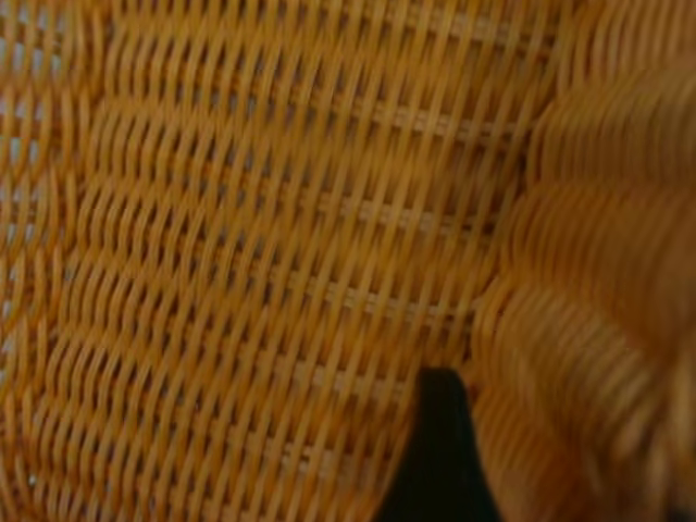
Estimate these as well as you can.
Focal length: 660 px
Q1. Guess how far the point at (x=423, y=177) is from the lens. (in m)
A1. 0.174

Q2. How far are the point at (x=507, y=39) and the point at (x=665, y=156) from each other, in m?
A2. 0.067

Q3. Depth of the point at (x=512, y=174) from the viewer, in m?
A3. 0.170

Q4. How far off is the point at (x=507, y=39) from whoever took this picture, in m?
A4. 0.166

